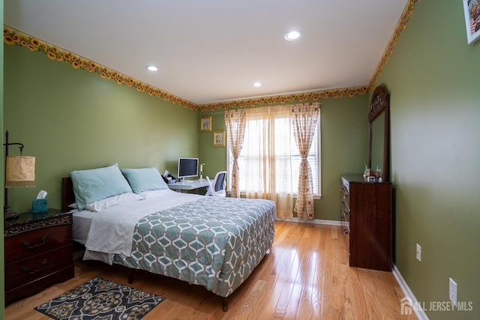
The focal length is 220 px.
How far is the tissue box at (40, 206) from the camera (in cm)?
221.5
